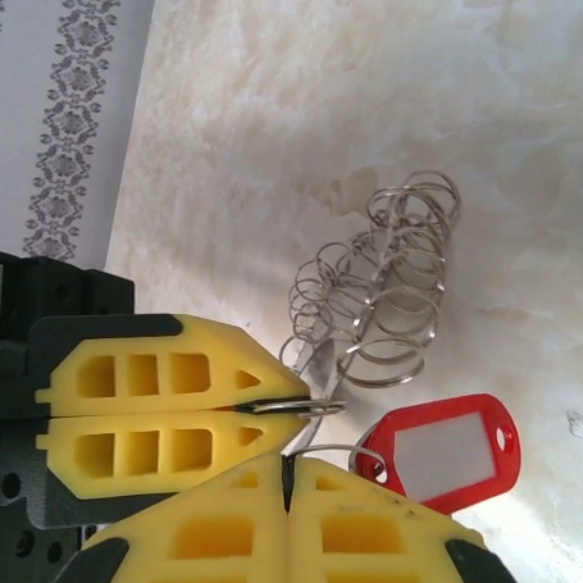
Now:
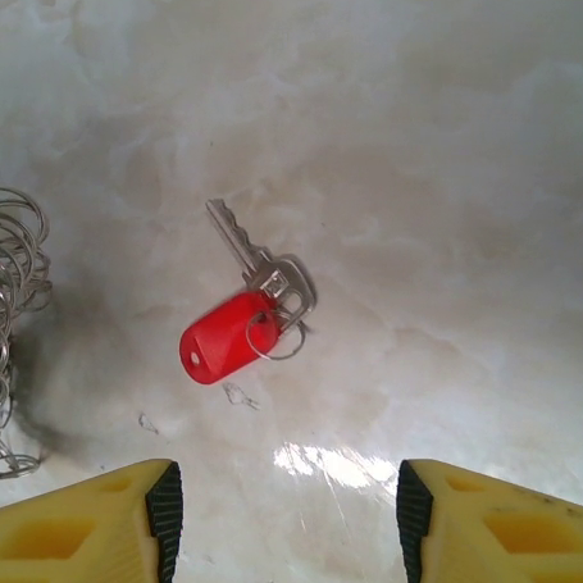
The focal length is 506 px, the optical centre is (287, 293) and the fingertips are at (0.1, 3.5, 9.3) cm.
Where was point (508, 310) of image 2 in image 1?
out of view
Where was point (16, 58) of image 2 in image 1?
[422, 39]
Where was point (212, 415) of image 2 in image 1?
[538, 439]
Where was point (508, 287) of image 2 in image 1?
out of view
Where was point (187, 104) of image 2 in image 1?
out of view
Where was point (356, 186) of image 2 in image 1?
out of view
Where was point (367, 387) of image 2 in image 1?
out of view
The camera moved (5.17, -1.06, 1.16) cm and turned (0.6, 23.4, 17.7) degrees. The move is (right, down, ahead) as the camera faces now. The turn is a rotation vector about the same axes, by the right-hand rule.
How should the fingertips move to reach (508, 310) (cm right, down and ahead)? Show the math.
Match in image 1: out of view, so can't triangulate
Estimated depth ≈ 12.7 cm
Right of the camera = (x − centre x) × depth ÷ focal length = (508 − 287) × 12.7 ÷ 506 = 5.5 cm
Down from the camera = (y − centre y) × depth ÷ focal length = (310 − 293) × 12.7 ÷ 506 = 0.4 cm
Offset = (right, down, depth) − fingertips = (5.5, 0.4, 12.7) − (0.1, 3.5, 9.3) = (5.4, -3.1, 3.4) cm
Between the fingers? no
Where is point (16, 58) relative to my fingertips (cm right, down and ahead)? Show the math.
Match in image 1: (422, 39)
Lens distortion: small
Without the rotation = (422, 39) rotated by (-0.6, -23.4, -17.7) degrees = (132, 47)
Shift in x = 132 − 16 = 116 px
Pixels from centre = 132 − 287 = -155 px
Depth = (focal length × move right − pixels from centre × move ahead) ÷ shift = (506 × 5.17 − (-155) × 1.16) ÷ 116 = (2616.02 − (-179.8)) ÷ 116 = 2795.82 ÷ 116 = 24.1 cm
Right of the camera ≈ -13.1 cm
Down from the camera ≈ -11.4 cm
Offset = (right, down, depth) − fingertips = (-13.1, -11.4, 24.1) − (0.1, 3.5, 9.3) = (-13.2, -14.9, 14.8) cm
Between the fingers? no
